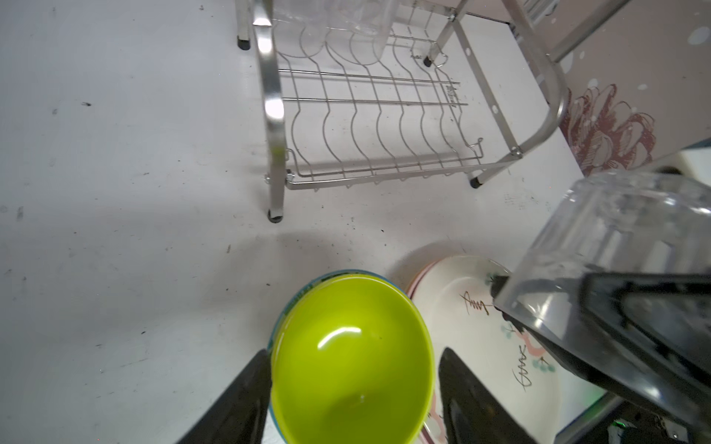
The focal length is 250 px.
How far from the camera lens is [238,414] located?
6.9 centimetres

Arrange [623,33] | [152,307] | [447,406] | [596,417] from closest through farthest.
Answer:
[447,406]
[152,307]
[596,417]
[623,33]

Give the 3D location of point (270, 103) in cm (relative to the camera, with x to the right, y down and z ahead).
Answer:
(-5.1, -6.5, 15.3)

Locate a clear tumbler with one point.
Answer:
[616,250]

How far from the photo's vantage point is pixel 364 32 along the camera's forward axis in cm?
28.8

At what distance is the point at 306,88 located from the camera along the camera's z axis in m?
0.344

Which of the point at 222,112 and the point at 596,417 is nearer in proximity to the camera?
the point at 222,112

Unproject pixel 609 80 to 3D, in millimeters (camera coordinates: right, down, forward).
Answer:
(536, -267, 523)

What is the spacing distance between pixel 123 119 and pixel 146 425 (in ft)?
0.858

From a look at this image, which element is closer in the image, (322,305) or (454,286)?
(322,305)

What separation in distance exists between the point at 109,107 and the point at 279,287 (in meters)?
0.242

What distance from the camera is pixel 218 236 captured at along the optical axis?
25.0 centimetres

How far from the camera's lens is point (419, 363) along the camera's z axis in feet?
0.594

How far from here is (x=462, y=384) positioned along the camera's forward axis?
0.074 metres

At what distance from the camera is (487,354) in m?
0.282

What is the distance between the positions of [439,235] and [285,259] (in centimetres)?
20.5

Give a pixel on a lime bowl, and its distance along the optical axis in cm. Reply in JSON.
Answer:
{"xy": [350, 361], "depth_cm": 20.4}

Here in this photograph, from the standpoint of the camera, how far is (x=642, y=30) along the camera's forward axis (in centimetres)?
47.1

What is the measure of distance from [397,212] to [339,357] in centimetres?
18.4
